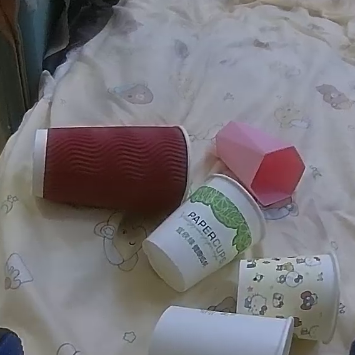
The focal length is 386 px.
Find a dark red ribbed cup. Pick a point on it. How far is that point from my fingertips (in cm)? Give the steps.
Where the fingertips would meet: pixel (184, 323), depth ≈ 13.1 cm
Dark red ribbed cup: pixel (111, 166), depth ≈ 30.2 cm
Forward = object depth − fingertip depth = 30.2 − 13.1 = 17.1 cm
Right of the fingertips ≈ -5.8 cm
Down from the fingertips ≈ -8.0 cm
Distance = √(forward² + right² + down²) = √(17.1² + (-5.8)² + (-8.0)²) = 19.7 cm
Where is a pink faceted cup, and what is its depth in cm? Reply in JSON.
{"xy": [264, 163], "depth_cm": 36.4}
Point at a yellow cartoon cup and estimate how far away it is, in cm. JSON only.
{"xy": [289, 288], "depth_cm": 25.4}
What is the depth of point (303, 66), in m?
0.645
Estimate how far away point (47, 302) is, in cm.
25.5
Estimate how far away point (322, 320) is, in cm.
24.7
